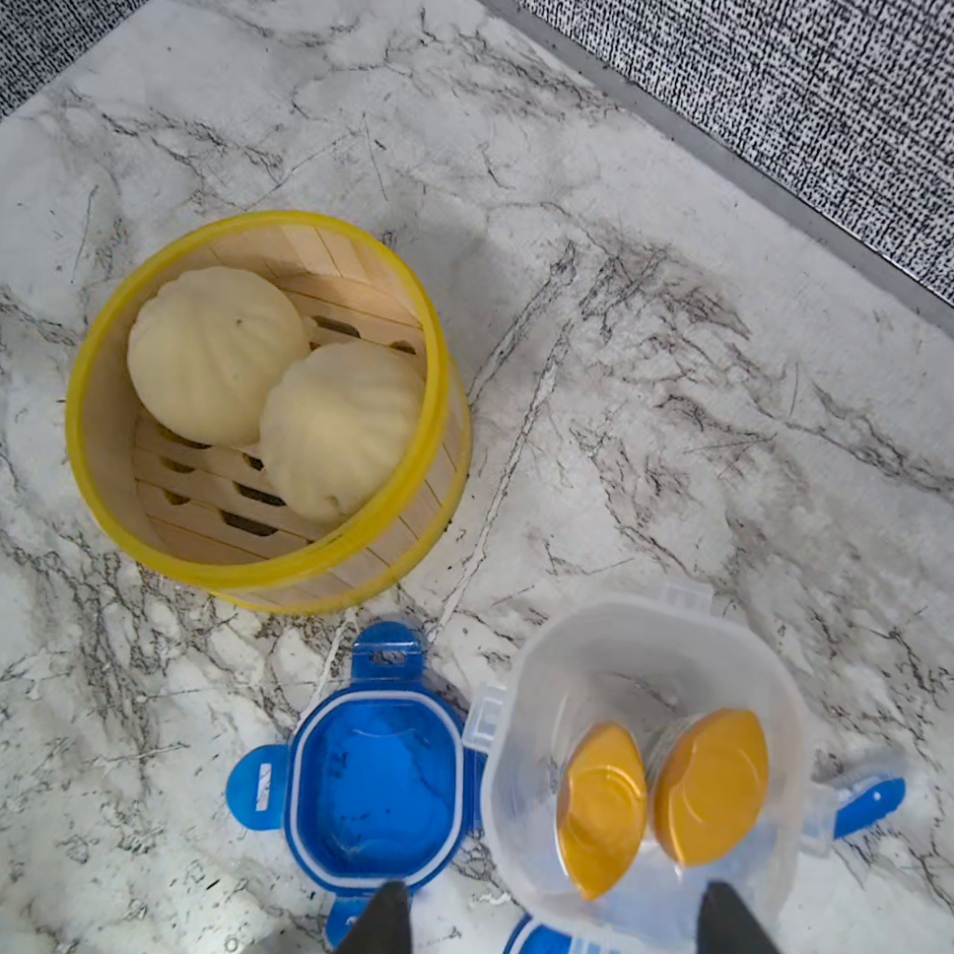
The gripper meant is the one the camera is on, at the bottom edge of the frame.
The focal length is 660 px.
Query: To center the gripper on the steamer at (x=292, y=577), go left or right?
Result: left
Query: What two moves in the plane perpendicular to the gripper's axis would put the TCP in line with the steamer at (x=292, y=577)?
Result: left: 10.6 centimetres / down: 3.7 centimetres
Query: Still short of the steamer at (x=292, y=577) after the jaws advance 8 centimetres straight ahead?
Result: yes
